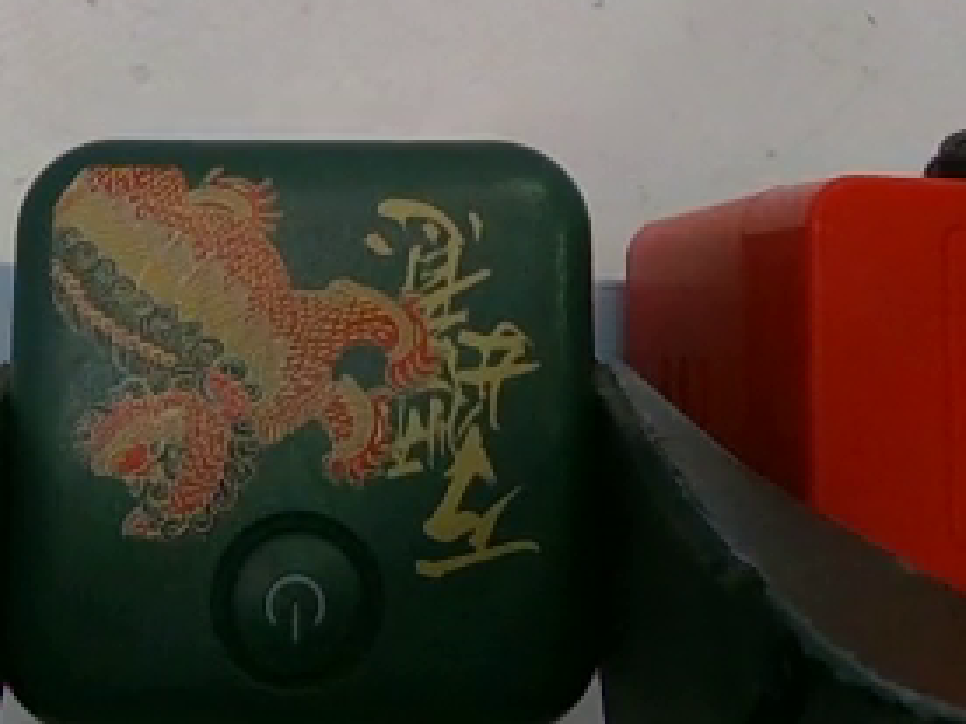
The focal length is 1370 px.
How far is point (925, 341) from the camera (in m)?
0.130
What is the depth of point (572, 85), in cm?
28.7
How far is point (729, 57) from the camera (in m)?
0.299
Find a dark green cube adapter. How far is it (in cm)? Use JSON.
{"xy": [302, 431], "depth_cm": 12.7}
